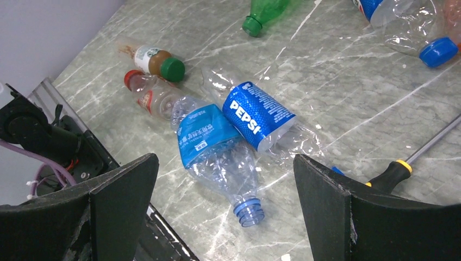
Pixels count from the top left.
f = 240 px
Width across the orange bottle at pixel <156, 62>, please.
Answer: 4.8 cm
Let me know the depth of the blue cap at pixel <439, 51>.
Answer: 25.4 cm
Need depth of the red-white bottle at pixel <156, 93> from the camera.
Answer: 34.7 cm
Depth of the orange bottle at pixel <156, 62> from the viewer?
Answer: 39.9 cm
